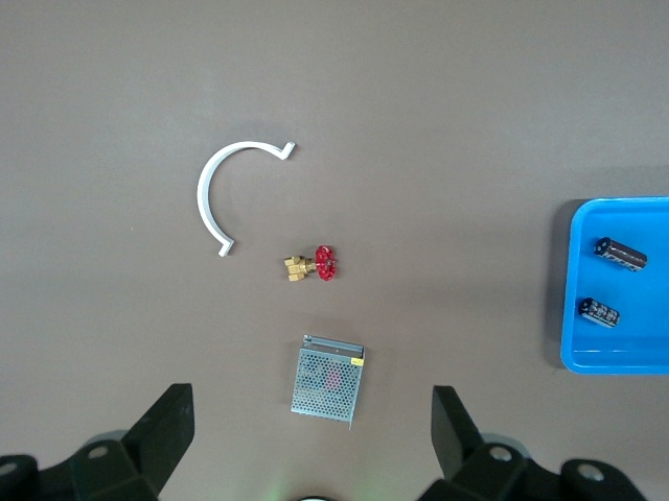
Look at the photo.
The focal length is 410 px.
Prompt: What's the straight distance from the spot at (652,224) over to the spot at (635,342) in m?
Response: Straight line: 0.184 metres.

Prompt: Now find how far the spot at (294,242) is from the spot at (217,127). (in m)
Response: Best guess: 0.205 metres.

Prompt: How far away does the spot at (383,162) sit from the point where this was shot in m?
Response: Close to 0.595 metres.

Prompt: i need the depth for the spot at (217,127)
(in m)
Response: Around 0.600 metres.

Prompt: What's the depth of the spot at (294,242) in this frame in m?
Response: 0.625 metres or so.

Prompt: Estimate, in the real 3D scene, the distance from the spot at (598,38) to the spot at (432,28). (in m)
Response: ~0.225 metres

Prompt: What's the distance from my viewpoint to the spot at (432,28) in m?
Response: Approximately 0.557 metres.

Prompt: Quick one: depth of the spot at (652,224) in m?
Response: Its depth is about 0.585 metres.

